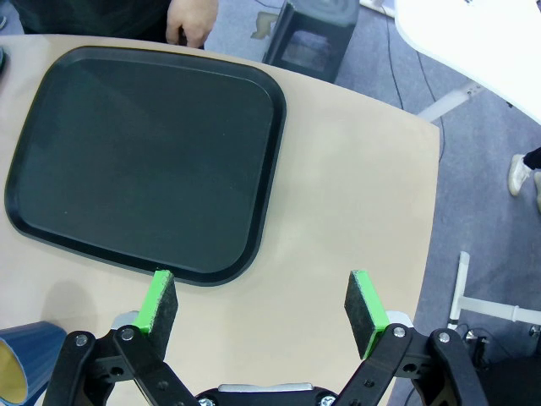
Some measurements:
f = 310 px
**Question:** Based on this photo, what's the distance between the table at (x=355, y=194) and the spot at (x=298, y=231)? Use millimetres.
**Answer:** 86

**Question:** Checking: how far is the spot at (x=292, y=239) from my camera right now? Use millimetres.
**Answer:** 354

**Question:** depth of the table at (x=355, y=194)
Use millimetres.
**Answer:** 371

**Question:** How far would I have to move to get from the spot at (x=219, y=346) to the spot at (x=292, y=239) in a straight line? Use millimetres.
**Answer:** 152

